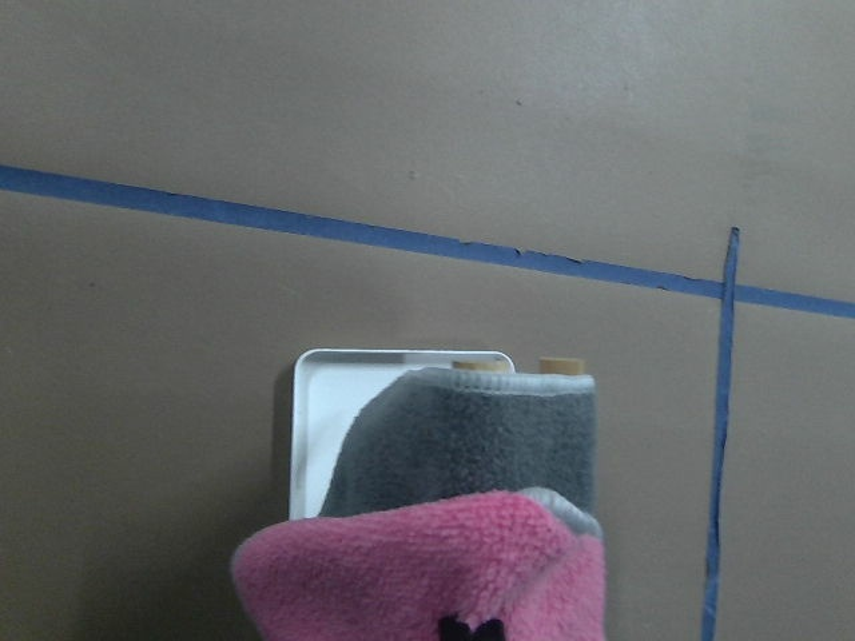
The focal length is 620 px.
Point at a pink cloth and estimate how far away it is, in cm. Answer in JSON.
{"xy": [315, 597], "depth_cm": 16.3}
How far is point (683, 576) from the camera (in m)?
0.34
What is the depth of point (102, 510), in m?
0.26
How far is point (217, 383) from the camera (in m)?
0.27
